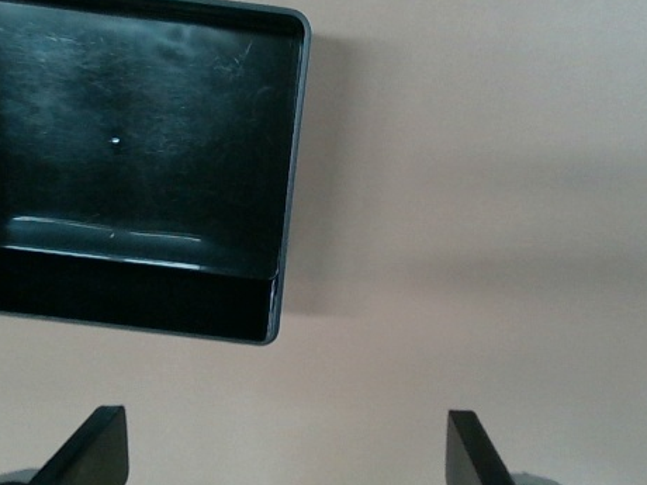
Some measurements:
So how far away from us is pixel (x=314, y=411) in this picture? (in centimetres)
Roughly 55.9 cm.
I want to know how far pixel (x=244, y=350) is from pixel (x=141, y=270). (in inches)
Roughly 5.0 in.
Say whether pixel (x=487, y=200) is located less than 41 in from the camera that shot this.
Yes.
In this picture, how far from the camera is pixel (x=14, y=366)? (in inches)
Roughly 21.6 in.
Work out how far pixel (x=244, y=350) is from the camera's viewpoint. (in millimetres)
Roughly 537 mm.
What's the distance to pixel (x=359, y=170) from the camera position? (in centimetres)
Roughly 47.3 cm.
